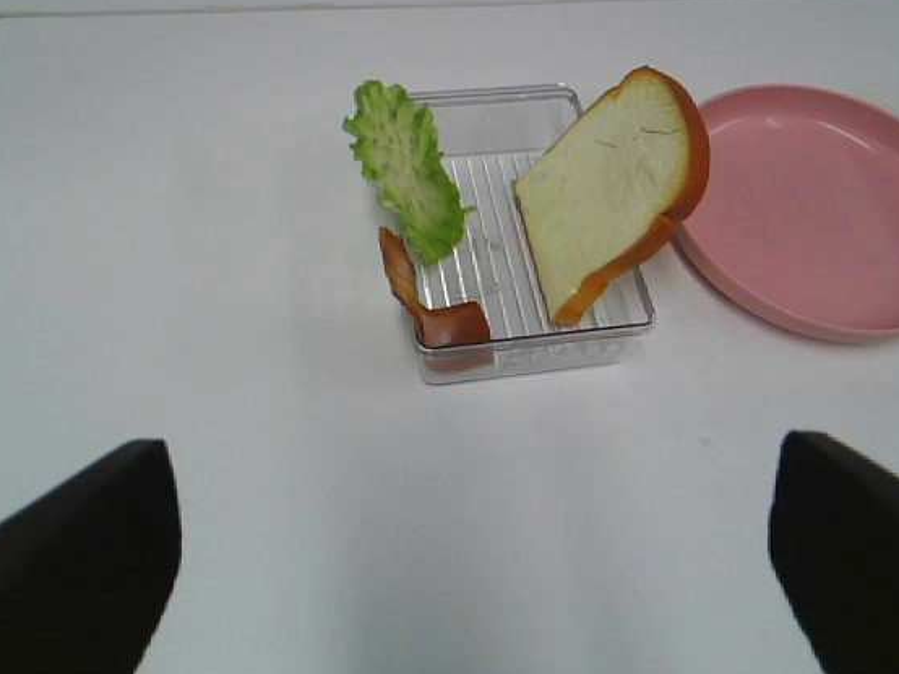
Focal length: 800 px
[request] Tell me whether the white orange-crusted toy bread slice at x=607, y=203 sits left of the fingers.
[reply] no
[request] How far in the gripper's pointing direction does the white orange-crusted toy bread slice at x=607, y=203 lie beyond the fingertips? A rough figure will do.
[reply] Looks like 0.33 metres.
